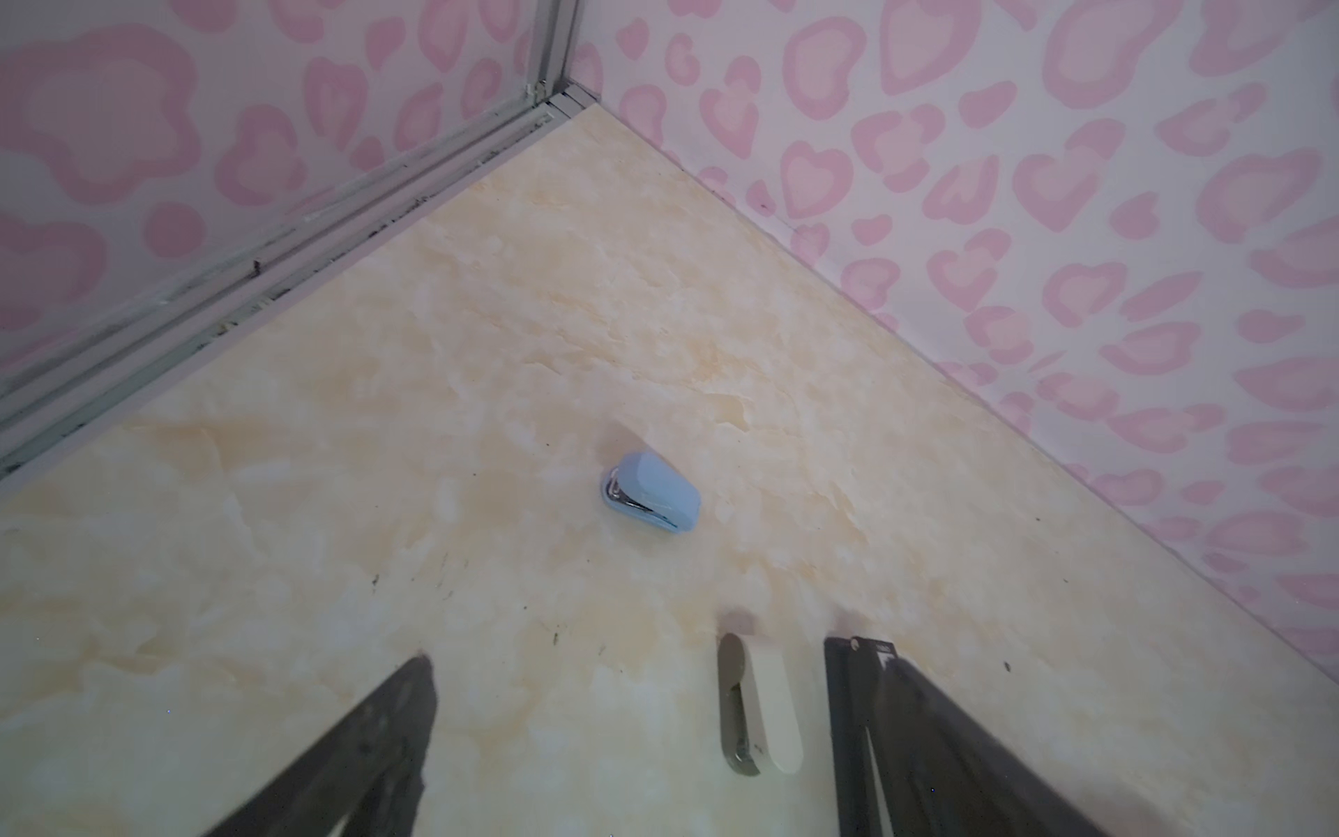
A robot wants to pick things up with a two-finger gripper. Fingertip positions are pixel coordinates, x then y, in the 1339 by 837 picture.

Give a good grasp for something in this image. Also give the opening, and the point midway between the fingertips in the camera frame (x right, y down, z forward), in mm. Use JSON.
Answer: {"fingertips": [[746, 614], [750, 799]], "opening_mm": 86, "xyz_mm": [55, 152, 268]}

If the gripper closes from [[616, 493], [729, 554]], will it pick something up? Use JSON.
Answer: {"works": false, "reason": "finger_hits_object"}

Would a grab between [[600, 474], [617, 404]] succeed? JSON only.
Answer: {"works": false, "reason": "finger_hits_object"}

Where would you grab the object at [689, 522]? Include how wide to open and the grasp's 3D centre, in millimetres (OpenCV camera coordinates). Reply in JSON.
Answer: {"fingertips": [[589, 473], [704, 536]], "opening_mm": 83, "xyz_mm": [-3, 52, 298]}

